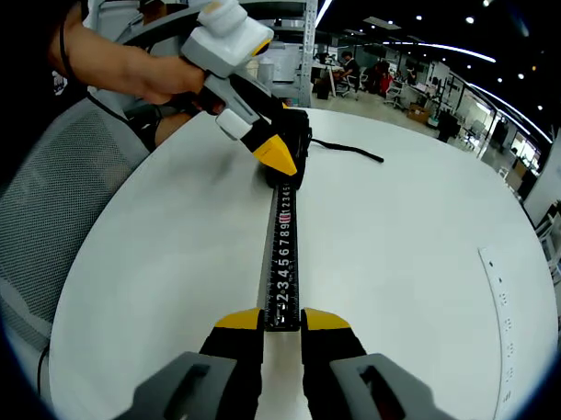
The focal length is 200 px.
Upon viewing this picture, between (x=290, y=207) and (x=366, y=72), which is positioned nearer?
(x=290, y=207)

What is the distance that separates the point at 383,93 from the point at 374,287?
5408 mm

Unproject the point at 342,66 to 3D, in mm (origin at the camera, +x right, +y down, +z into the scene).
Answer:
(1268, -3020, 3100)

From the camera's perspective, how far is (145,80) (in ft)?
0.41

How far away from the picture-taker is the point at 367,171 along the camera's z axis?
274 mm

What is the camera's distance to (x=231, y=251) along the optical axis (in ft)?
0.57

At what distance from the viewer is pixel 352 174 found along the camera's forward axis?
0.27 metres

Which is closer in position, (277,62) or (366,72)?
(277,62)

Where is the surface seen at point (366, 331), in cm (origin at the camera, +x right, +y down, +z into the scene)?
(6.8, 9.6, 12.2)

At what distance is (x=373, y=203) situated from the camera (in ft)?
0.73

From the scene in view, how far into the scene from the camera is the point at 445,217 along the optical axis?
0.21 metres

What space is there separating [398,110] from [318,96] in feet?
6.95

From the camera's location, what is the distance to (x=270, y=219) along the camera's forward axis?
201 millimetres

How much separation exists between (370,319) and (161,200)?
265mm

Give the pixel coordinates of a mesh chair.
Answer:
[51, 202]

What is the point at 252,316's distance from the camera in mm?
88

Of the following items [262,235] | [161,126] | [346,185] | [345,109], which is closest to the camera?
[262,235]

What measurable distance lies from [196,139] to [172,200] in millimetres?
181
